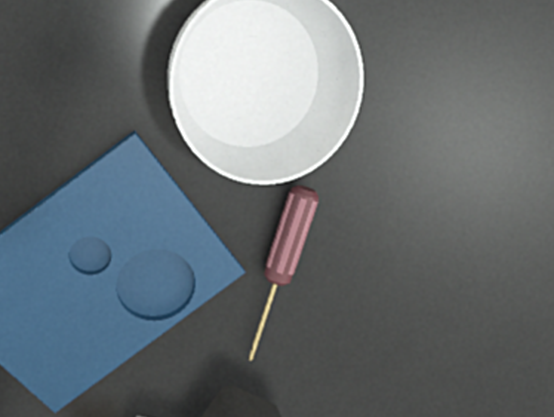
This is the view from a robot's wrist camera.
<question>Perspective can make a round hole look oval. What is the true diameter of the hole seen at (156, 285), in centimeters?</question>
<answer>About 5.1 centimetres</answer>
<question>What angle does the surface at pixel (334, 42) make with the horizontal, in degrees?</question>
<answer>About 79 deg</answer>
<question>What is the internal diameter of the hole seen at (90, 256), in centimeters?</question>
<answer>About 2.6 centimetres</answer>
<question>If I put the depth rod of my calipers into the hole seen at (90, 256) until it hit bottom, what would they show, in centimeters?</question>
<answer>About 0.7 centimetres</answer>
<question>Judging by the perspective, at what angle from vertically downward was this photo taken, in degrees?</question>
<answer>About 23 deg</answer>
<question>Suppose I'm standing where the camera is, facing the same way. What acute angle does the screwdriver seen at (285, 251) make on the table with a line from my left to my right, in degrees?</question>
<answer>About 72 deg</answer>
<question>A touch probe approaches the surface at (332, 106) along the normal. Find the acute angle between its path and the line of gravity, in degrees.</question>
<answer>About 78 deg</answer>
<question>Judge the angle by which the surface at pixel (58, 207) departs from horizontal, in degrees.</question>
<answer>About 0 deg</answer>
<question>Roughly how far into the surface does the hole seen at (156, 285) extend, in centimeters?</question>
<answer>About 0.7 centimetres</answer>
